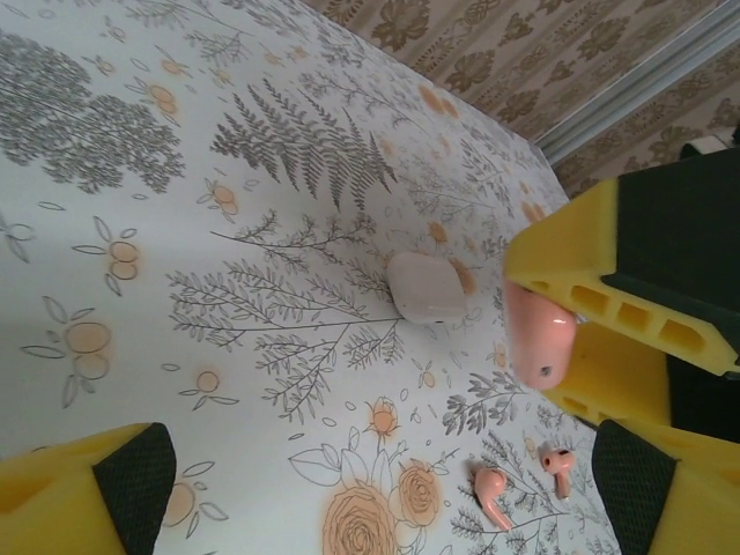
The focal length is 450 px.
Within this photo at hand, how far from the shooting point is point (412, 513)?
20.5cm

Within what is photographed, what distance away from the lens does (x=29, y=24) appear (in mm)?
189

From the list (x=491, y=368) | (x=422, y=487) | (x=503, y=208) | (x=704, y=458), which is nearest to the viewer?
(x=704, y=458)

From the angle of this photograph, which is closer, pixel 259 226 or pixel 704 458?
pixel 704 458

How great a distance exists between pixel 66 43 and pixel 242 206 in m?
0.10

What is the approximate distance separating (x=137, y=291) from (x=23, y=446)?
0.198ft

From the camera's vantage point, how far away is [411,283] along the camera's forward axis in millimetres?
262

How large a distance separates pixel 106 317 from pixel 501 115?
669 millimetres

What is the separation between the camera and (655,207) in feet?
0.38

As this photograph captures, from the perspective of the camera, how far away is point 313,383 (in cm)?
20.3

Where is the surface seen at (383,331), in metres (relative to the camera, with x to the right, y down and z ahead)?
(0.005, 0.030, 0.252)

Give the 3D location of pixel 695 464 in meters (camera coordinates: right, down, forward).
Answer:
(0.050, 0.029, 0.069)

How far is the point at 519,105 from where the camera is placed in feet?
2.26

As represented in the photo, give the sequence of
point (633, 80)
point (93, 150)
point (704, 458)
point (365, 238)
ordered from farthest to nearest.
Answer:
point (633, 80), point (365, 238), point (93, 150), point (704, 458)

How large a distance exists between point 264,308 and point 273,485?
0.243ft

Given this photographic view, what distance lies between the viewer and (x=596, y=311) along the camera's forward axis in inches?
4.98

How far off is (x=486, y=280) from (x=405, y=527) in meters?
0.22

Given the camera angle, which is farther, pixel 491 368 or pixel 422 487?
pixel 491 368

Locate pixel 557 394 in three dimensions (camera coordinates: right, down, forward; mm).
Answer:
(75, 48, 183)

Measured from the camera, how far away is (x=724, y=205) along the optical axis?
4.34 inches

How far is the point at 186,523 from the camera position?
14.2 centimetres

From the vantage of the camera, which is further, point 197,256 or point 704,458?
point 197,256

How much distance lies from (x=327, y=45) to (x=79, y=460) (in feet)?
1.25
